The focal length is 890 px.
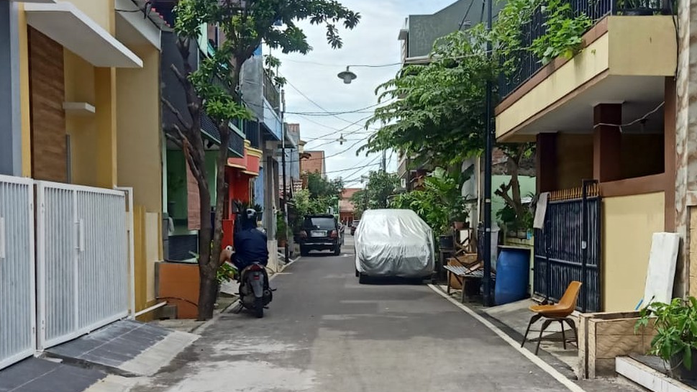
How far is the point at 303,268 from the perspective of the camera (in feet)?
102

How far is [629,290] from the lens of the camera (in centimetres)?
1191

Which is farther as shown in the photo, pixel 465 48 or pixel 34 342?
pixel 465 48

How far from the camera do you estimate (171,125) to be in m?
16.3

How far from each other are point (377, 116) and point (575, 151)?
5.06m

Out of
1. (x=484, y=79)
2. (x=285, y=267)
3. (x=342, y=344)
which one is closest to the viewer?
(x=342, y=344)

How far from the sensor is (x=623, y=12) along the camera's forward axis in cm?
1099

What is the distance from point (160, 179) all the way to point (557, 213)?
22.6 ft

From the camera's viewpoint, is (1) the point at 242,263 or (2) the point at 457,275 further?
(2) the point at 457,275

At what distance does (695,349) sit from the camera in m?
7.97

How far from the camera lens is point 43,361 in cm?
850

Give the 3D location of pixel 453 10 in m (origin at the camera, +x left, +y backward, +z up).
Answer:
(-5.28, -45.36, 9.26)

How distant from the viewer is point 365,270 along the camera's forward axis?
77.2ft

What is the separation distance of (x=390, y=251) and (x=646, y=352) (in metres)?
14.3

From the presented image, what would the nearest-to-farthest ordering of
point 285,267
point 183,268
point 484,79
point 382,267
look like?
1. point 183,268
2. point 484,79
3. point 382,267
4. point 285,267

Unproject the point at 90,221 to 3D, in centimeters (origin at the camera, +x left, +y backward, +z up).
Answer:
(305, -1062, -31)

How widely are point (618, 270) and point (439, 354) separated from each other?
3085 millimetres

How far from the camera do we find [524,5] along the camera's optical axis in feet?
54.1

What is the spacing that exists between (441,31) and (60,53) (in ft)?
119

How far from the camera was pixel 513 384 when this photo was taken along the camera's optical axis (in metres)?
8.99

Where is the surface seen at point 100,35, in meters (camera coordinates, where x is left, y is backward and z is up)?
(2.97, -10.92, 1.91)

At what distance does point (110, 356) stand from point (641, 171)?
11151mm

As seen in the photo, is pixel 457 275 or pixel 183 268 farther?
pixel 457 275
